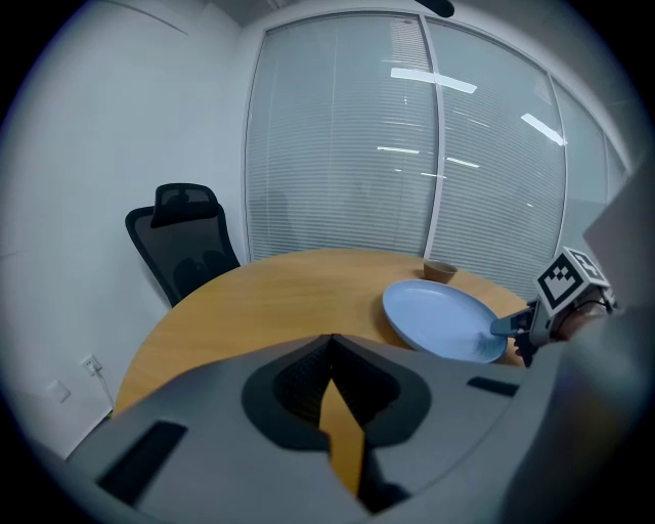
depth of the surface at (292, 147)
Use a full sentence.
=> The surface at (292, 147) lies at roughly 70.3 cm from the camera.
At which pixel can you see the plate, and how far away, in cm?
=> (440, 316), 26.5 cm
